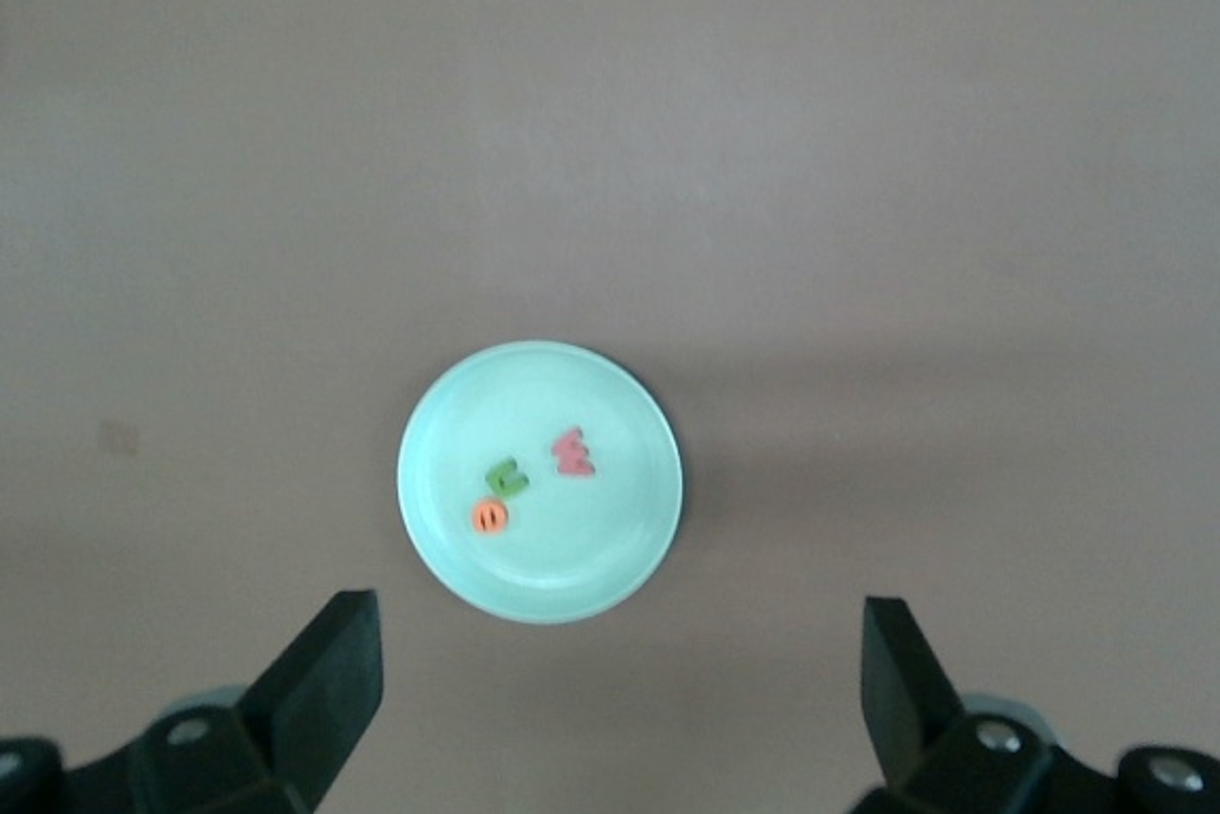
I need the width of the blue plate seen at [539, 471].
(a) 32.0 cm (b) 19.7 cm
(b)
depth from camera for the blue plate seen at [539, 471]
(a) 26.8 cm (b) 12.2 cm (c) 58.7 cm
(c)
